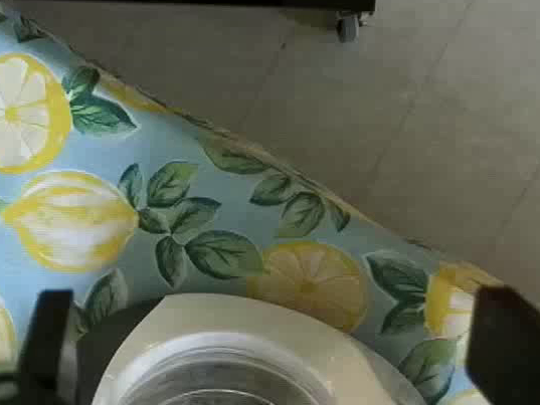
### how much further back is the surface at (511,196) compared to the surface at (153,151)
about 83.3 centimeters

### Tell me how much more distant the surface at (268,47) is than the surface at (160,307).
about 79.0 centimeters

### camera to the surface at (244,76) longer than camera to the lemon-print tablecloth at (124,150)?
yes

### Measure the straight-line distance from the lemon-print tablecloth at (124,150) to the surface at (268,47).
about 81.5 centimeters

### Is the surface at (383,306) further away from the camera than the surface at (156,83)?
no

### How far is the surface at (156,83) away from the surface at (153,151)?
about 80.0 centimeters

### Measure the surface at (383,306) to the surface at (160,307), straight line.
about 14.9 centimeters

